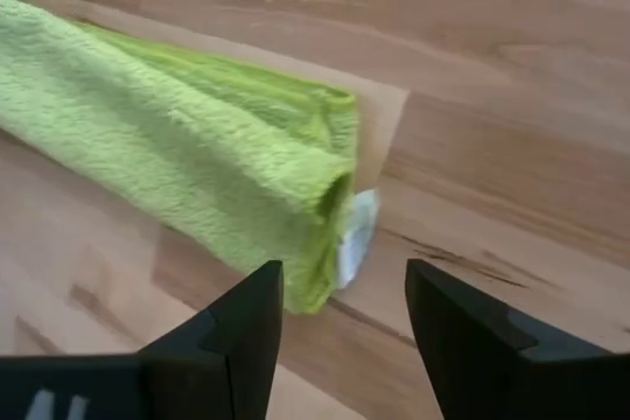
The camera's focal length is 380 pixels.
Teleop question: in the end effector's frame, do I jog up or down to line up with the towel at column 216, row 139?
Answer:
Move the gripper up.
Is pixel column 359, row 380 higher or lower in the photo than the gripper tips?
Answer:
Pixel column 359, row 380 is lower in the photo.
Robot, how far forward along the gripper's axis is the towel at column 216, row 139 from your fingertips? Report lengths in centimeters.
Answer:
6 cm forward.
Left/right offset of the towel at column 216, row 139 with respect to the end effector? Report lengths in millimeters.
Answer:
From here, 50 mm to the left.
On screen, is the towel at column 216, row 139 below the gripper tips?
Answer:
No.
